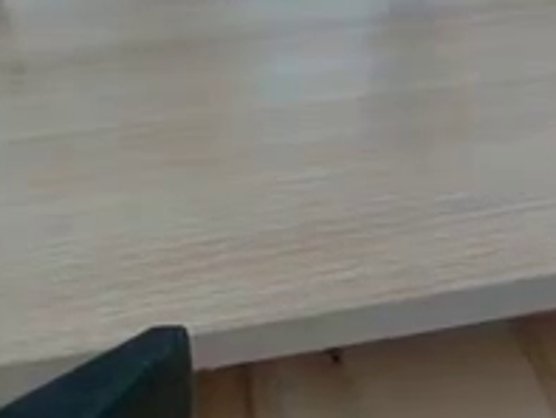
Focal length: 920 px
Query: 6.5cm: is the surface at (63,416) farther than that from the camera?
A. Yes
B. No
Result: A
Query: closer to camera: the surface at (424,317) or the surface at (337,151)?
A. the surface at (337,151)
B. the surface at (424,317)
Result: B
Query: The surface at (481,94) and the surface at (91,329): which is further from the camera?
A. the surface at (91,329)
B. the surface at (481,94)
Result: B
